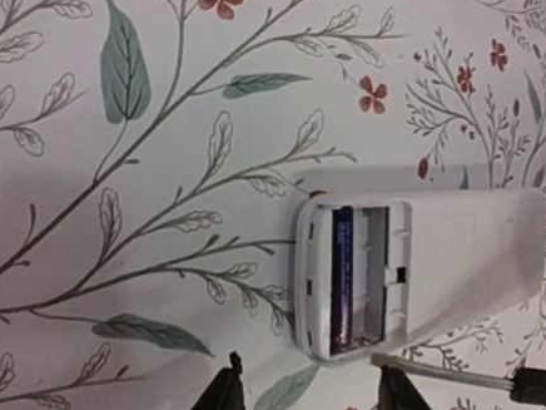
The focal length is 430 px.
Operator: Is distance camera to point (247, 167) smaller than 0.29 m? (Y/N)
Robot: Y
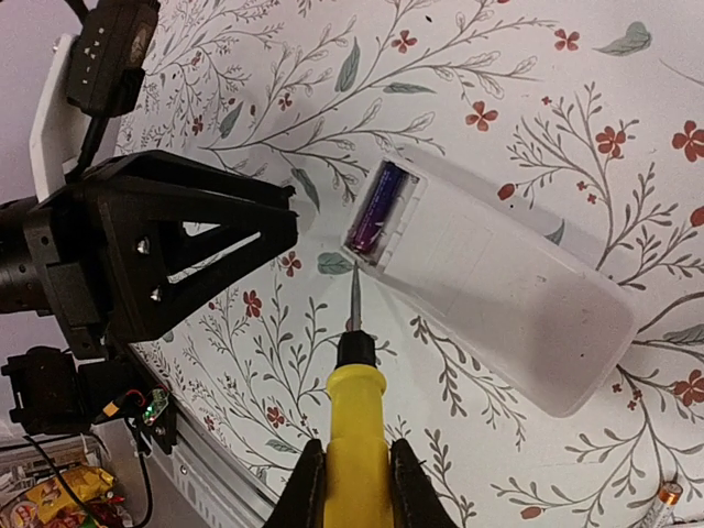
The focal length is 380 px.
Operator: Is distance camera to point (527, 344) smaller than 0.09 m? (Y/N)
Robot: N
